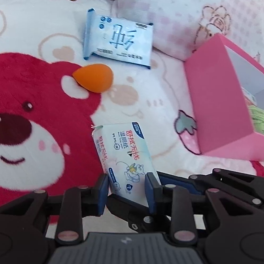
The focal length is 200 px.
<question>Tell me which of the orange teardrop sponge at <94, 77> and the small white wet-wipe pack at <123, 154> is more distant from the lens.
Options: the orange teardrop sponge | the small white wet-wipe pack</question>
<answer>the orange teardrop sponge</answer>
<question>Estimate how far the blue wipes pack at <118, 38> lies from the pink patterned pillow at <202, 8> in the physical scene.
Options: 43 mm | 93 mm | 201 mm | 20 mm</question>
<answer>201 mm</answer>
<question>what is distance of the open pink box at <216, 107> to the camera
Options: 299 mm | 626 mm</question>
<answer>299 mm</answer>
